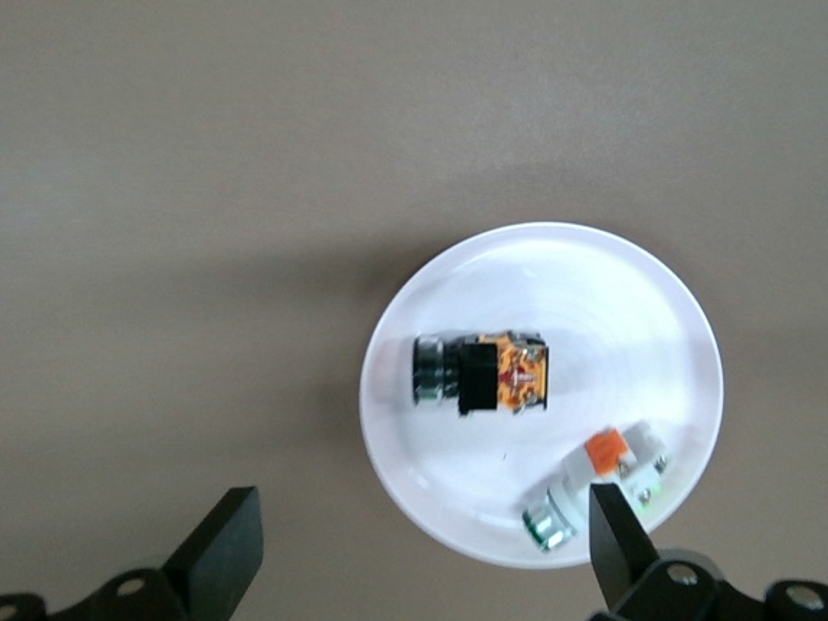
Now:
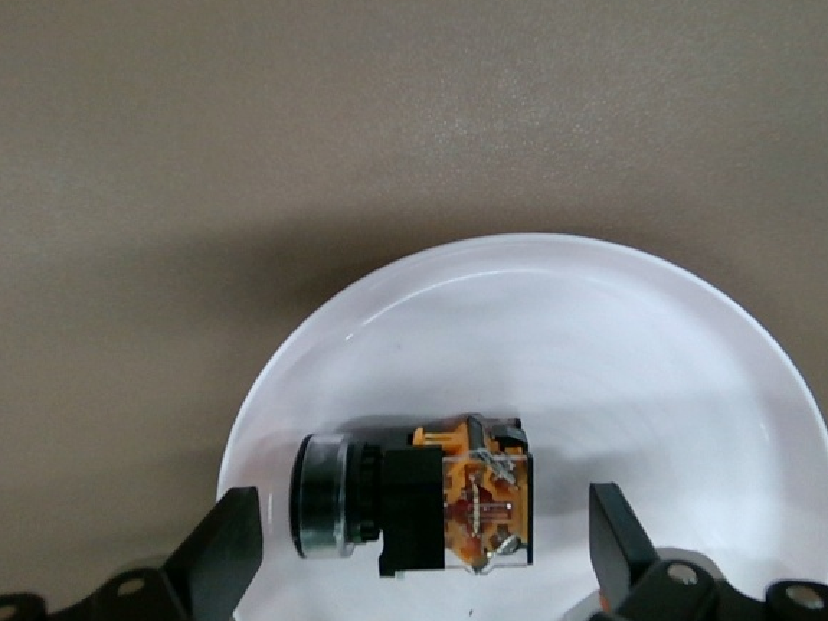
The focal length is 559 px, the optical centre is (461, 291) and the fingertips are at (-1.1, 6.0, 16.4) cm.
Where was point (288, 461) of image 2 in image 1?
[402, 356]
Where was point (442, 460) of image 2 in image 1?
[497, 349]
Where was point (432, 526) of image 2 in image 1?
[490, 384]
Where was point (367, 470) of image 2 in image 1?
[454, 355]
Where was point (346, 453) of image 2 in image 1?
[441, 346]
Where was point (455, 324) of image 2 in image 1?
[503, 275]
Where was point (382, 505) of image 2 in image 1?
[463, 372]
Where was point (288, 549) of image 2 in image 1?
[408, 400]
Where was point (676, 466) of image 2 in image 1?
[632, 365]
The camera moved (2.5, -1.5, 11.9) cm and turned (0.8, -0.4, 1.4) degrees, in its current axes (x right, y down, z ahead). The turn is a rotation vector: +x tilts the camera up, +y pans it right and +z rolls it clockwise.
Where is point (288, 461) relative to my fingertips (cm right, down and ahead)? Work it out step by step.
Same point in image 1: (402, 356)
Lens distortion: small
With the camera's turn undone = (402, 356) rotated by (-0.8, 0.4, -1.4) degrees = (408, 365)
Shift in x = 408 - 288 = 120 px
Pixels from centre = 408 - 461 = -53 px
Depth = (focal length * move right - pixels from centre * move ahead) / shift = (559 * 2.5 - (-53) * 11.9) / 120 = (1397.5 - (-630.7)) / 120 = 2028.2 / 120 = 16.9 cm
Right of the camera = (x - centre x) * depth / focal length = (288 - 461) * 16.9 / 559 = -5.2 cm
Down from the camera = (y - centre y) * depth / focal length = (461 - 291) * 16.9 / 559 = 5.1 cm
From the fingertips = (right, down, depth) - fingertips = (-5.2, 5.1, 16.9) - (-1.1, 6.0, 16.4) = (-4.1, -0.9, 0.5) cm
Between the fingers? maybe
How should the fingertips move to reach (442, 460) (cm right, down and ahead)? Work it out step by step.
Same point in image 1: (497, 349)
Lens distortion: small
With the camera's turn undone = (497, 349) rotated by (-0.8, 0.4, -1.4) degrees = (502, 356)
Shift in y = 356 - 460 = -104 px
Pixels from centre = 356 - 291 = 65 px
Depth = (focal length * move down - pixels from centre * move ahead) / shift = (559 * (-1.5) - 65 * 11.9) / (-104) = (-838.5 - 773.5) / (-104) = -1612 / (-104) = 15.5 cm
Right of the camera = (x - centre x) * depth / focal length = (442 - 461) * 15.5 / 559 = -0.5 cm
Down from the camera = (y - centre y) * depth / focal length = (460 - 291) * 15.5 / 559 = 4.7 cm
From the fingertips = (right, down, depth) - fingertips = (-0.5, 4.7, 15.5) - (-1.1, 6.0, 16.4) = (0.6, -1.3, -0.9) cm
Between the fingers? maybe
